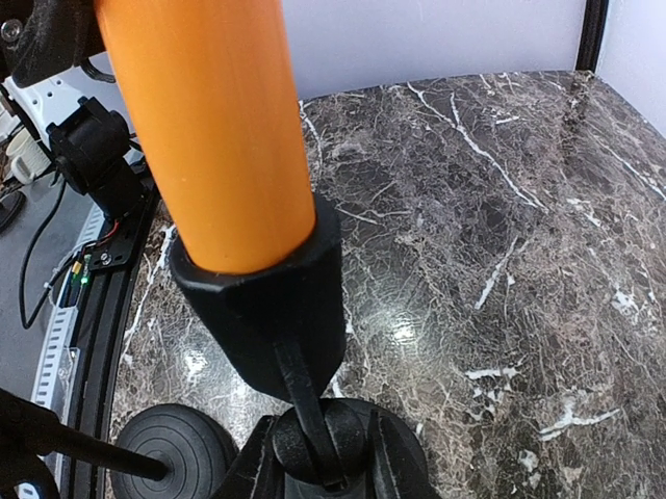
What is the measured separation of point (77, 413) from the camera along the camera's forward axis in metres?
0.26

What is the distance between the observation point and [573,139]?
13.75 inches

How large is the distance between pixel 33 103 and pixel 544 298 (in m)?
0.52

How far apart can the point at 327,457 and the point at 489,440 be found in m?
0.18

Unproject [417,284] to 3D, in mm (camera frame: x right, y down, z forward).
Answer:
(77, 28, 283)

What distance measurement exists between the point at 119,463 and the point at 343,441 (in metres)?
0.17

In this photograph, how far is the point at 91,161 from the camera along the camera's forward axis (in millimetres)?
309

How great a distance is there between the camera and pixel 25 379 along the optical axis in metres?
0.29

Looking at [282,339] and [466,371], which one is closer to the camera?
[282,339]

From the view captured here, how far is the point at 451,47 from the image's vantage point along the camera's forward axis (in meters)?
0.48

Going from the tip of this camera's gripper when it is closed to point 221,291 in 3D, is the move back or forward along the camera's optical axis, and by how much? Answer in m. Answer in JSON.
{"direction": "back", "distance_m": 0.024}

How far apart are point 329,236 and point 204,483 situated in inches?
8.77

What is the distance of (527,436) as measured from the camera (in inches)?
7.62

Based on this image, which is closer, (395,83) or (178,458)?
(178,458)

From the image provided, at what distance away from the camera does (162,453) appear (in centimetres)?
21.3

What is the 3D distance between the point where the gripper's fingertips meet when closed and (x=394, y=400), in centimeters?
15.5

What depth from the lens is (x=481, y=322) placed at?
9.90 inches

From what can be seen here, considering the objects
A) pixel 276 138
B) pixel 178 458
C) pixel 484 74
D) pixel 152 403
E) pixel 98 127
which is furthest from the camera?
pixel 484 74

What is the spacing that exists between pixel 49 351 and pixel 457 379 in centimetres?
40.9

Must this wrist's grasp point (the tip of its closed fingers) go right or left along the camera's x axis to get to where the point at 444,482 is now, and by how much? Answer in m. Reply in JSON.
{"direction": "right", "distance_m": 0.079}

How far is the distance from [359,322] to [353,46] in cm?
41.6

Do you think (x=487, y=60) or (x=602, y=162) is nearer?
(x=602, y=162)

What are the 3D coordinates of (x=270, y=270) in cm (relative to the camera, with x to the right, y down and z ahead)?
(-1.1, 0.4, 7.0)

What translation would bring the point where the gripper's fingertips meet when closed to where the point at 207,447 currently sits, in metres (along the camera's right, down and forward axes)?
(-0.082, 0.087, 0.122)

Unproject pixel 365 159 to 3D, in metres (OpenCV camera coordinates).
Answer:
(0.047, -0.101, 0.386)

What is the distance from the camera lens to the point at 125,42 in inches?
1.77

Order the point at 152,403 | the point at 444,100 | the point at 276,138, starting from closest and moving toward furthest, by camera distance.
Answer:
the point at 276,138, the point at 152,403, the point at 444,100
